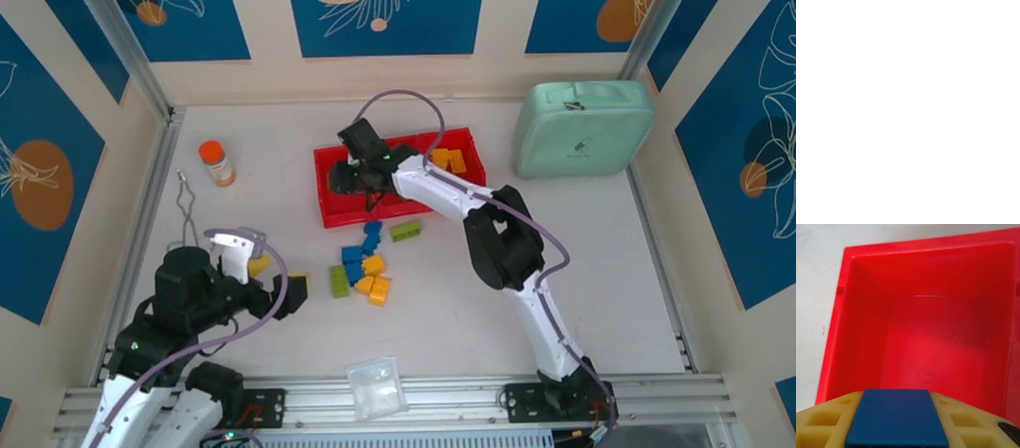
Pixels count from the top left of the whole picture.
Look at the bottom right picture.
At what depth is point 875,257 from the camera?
0.420ft

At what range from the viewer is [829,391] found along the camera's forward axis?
0.122m

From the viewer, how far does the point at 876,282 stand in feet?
0.520

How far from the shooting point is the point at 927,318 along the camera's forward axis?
185mm

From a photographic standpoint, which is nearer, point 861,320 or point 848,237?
point 861,320

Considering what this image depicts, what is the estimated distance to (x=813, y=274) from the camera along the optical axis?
0.245 metres

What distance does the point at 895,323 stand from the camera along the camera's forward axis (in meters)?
0.193

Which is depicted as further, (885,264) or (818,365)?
(818,365)

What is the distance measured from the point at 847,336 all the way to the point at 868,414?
7.9 cm

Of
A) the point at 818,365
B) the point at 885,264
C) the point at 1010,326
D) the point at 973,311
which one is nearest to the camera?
the point at 1010,326

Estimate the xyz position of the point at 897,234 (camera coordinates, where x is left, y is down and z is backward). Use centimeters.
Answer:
(1.3, -12.0, -21.4)

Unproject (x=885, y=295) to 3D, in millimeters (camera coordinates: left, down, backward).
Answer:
(22, -40, -178)

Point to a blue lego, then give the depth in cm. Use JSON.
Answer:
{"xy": [896, 417], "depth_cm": 6.6}

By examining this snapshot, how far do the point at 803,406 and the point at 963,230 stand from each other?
27.3cm

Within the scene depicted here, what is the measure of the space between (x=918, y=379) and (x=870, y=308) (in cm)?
8.1

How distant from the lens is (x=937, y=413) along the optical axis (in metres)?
0.071

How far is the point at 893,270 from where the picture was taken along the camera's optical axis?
0.142 meters

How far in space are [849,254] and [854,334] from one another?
0.060 metres
